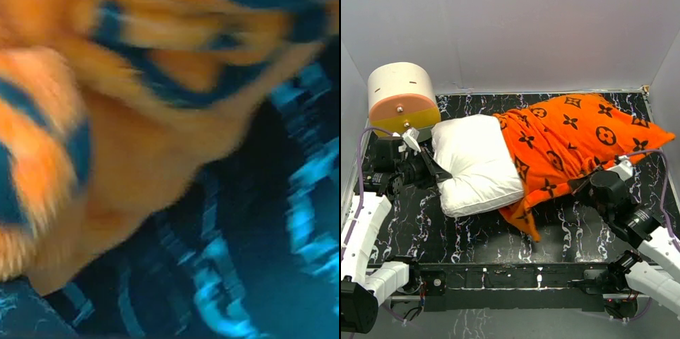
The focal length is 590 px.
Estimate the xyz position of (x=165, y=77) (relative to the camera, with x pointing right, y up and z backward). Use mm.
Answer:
(-2, 22, -147)

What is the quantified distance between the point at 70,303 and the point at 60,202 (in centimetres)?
22.4

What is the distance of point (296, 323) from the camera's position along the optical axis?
27.5cm

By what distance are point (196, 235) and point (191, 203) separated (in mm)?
16

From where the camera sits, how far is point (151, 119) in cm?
15.5

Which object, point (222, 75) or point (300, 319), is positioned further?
point (300, 319)

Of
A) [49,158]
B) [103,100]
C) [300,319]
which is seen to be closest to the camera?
[49,158]

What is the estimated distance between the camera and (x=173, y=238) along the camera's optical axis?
0.986 ft

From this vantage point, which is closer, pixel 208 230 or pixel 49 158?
pixel 49 158

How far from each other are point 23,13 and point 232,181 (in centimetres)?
18.1

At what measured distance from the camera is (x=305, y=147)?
0.28 m

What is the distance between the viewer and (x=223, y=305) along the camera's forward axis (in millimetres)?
289

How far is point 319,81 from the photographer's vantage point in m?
0.28

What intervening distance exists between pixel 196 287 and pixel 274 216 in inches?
1.98

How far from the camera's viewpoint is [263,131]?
0.28m

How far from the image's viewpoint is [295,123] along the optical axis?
278mm

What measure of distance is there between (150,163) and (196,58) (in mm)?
32

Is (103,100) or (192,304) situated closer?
(103,100)

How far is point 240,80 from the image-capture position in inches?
6.21

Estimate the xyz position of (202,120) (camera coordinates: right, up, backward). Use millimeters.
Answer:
(8, 13, -162)

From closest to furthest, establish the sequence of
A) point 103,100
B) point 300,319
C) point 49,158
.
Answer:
1. point 49,158
2. point 103,100
3. point 300,319

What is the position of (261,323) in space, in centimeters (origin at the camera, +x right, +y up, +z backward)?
(3.9, -7.0, -28.1)

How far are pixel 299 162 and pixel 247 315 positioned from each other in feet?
0.24
